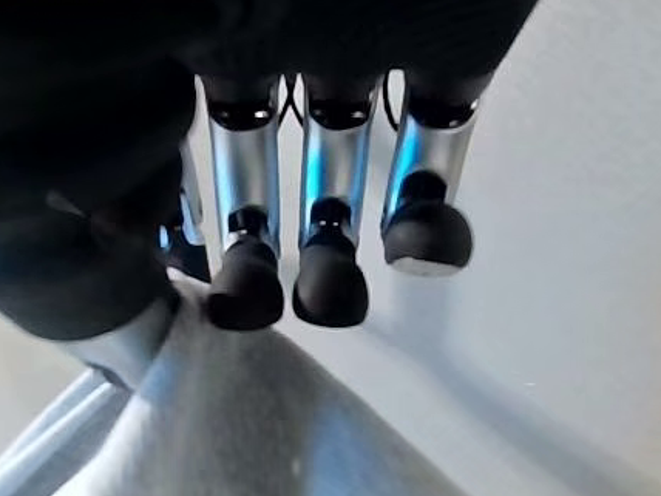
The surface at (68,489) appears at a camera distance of 0.09 m.
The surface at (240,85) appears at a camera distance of 0.10 m.
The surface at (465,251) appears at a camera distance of 0.12 m.
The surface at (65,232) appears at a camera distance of 0.07 m.
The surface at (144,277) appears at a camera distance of 0.09 m.
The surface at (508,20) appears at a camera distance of 0.07 m.
